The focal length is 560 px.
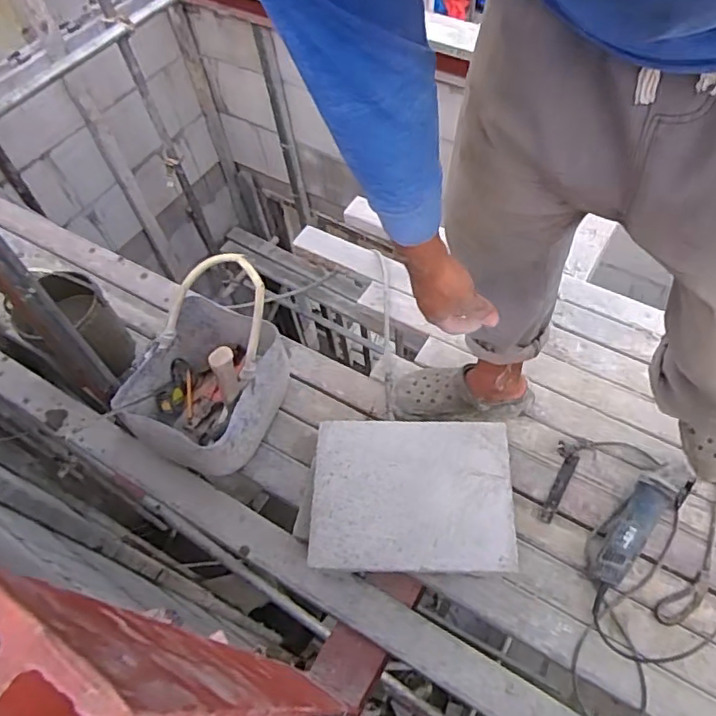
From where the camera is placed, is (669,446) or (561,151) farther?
(669,446)

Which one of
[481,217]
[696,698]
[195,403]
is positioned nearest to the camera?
[481,217]

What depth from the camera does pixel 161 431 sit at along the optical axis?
1054 mm

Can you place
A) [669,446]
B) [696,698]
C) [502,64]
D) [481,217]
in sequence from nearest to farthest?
[502,64] → [481,217] → [696,698] → [669,446]

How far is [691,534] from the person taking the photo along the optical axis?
3.428 ft

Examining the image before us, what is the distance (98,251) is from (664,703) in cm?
160.0

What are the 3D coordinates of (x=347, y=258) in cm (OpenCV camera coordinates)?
(-2.5, -26.3, 147.8)

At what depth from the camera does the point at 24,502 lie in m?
1.35

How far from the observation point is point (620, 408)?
118.8 centimetres

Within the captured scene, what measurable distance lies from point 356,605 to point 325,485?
225 mm

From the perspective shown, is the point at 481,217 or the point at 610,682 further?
the point at 610,682

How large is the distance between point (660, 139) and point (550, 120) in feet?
0.35

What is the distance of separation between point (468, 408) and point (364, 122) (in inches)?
31.56

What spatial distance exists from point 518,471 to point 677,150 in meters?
0.76

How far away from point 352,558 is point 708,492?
2.298ft

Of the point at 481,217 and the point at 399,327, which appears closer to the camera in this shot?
the point at 481,217

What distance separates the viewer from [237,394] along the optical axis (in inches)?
41.30

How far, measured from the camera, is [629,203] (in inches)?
21.97

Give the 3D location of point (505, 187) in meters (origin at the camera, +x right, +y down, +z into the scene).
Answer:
(0.176, -0.203, 0.654)

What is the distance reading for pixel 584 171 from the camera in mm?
576

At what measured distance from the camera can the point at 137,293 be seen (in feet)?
4.90

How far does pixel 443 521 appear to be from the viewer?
985mm

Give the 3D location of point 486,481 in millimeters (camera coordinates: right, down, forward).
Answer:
(232, 222, 1008)
